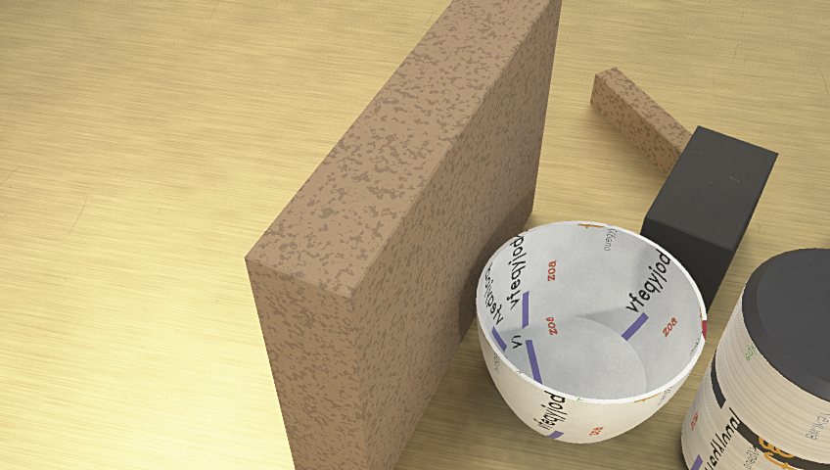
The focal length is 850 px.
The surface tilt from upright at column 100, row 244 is 90°.
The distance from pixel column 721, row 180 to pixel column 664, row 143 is 81mm.
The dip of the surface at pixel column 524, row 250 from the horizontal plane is 84°.
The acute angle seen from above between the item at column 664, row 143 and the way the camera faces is 27°.
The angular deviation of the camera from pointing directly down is 42°.
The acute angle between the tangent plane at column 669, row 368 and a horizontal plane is 74°.
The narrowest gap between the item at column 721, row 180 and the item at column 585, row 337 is 15mm.
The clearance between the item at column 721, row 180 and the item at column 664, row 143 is 7mm.
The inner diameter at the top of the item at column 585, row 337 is 98mm.
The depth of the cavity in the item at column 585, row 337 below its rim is 57mm.
